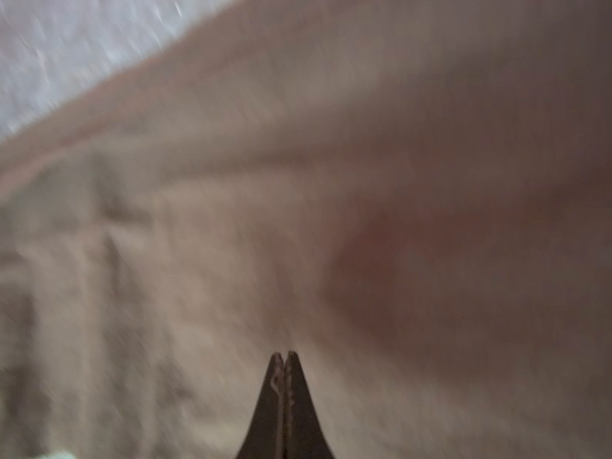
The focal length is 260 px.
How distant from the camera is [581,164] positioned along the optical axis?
10.4 centimetres

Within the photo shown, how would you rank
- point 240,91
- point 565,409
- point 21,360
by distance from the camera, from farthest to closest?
point 21,360 → point 240,91 → point 565,409

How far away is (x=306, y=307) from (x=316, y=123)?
0.276ft

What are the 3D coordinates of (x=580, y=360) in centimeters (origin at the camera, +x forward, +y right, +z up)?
(10.4, 9.7, -4.4)

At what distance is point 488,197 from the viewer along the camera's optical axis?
0.110m

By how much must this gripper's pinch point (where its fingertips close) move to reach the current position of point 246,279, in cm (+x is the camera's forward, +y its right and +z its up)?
(3.8, -2.1, 2.4)

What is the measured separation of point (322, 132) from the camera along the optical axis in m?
0.125

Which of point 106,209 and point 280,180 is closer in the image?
point 280,180

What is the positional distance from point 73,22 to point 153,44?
0.283ft

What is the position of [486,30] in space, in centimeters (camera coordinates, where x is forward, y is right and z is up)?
(11.1, 7.3, 7.6)

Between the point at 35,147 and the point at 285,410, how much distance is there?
0.254 meters

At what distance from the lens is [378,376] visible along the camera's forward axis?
0.395 ft

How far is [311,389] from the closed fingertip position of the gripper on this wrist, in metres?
0.042

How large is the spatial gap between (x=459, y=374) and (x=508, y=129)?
94 mm

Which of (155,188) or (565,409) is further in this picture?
(155,188)

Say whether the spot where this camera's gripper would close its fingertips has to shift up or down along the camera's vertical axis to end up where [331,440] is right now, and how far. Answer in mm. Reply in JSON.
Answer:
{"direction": "down", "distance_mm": 44}

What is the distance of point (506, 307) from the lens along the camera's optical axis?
10.9 cm

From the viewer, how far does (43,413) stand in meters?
0.160

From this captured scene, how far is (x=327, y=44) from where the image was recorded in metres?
0.125

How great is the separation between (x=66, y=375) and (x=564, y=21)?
0.304m

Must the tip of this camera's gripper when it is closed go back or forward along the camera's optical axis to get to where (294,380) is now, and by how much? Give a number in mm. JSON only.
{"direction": "back", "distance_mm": 17}

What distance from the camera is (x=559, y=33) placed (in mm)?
106

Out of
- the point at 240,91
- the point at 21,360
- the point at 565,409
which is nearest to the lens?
the point at 565,409

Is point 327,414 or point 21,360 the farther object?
point 21,360

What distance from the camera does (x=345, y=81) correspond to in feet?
0.404

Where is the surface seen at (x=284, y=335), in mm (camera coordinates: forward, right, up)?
(130, -12, -50)
